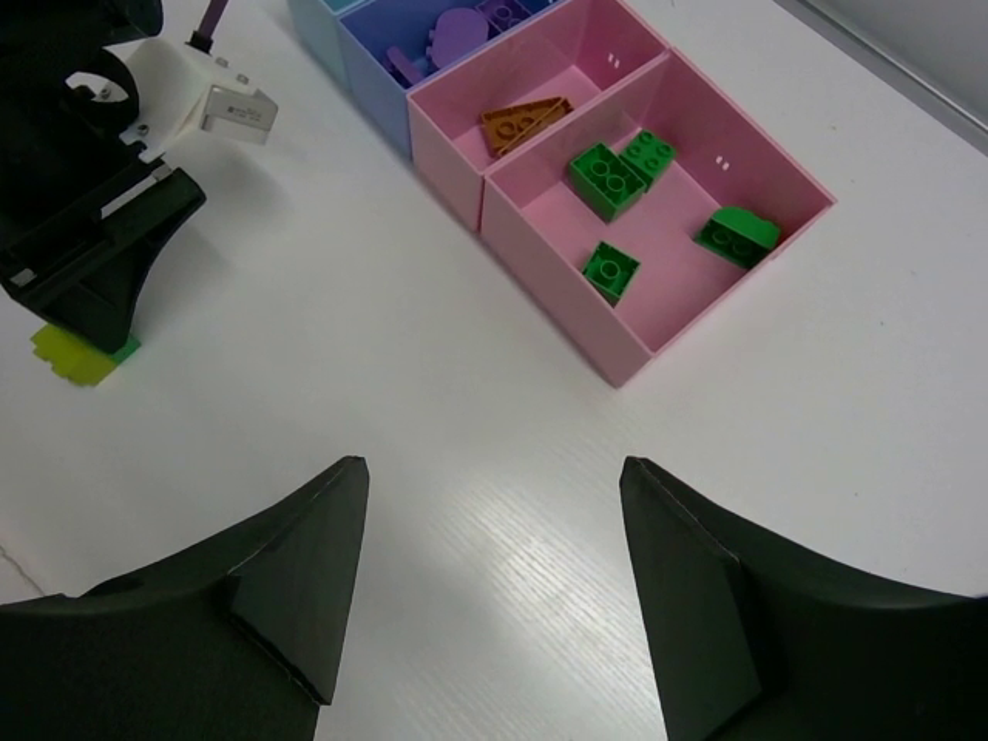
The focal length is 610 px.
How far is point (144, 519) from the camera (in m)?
0.357
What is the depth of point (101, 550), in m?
0.350
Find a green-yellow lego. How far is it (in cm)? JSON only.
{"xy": [81, 363], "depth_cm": 35.5}
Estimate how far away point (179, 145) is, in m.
0.430
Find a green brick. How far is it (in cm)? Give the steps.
Pixel: (609, 186)
Edge pixels: (583, 201), (623, 161)
Size in pixels = √((623 - 583)² + (201 - 161)²) = 57 px
True size ≈ 3.9 cm
Depth = focal length · true size / size in pixels = 610 · 3.9 / 57 = 41.7 cm
